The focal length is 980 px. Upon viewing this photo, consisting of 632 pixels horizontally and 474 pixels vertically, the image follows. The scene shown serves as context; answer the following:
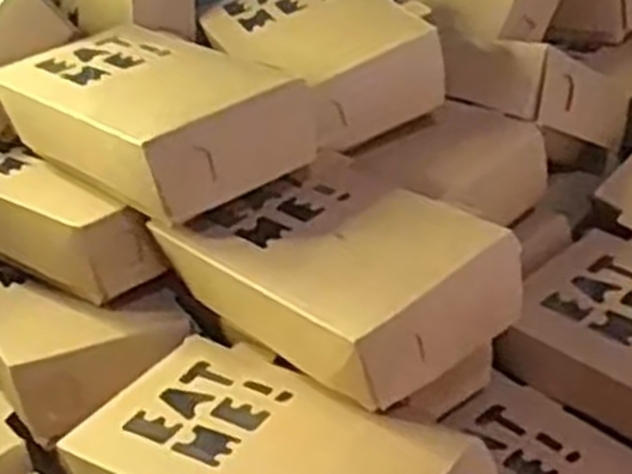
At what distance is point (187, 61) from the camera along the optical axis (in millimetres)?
482

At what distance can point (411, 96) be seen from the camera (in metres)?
0.51

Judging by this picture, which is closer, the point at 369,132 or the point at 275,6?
the point at 369,132

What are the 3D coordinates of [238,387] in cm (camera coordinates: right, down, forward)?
(-3.3, 6.4, 41.9)

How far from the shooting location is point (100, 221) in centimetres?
45.5

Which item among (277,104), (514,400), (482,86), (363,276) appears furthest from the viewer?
(482,86)

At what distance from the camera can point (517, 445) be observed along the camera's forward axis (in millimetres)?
464

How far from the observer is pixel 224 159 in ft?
1.41

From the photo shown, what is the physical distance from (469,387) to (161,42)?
0.766 feet

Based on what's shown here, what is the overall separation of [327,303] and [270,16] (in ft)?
0.75

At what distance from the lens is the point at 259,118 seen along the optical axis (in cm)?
43.4

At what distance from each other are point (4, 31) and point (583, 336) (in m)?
0.34

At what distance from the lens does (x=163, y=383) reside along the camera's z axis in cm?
42.5

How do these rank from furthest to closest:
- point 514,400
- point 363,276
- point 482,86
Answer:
point 482,86 → point 514,400 → point 363,276

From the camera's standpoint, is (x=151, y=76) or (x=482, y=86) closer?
(x=151, y=76)

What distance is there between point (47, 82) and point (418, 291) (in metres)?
0.22

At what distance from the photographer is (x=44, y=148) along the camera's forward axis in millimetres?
499

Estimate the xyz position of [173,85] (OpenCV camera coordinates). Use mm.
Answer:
(-66, -71, 454)

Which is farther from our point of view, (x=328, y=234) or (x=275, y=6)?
(x=275, y=6)

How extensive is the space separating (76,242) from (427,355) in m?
0.17

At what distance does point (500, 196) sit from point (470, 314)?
0.12m

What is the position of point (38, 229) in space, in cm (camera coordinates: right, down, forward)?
(-13.2, -0.3, 46.0)

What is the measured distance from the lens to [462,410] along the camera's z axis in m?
0.48
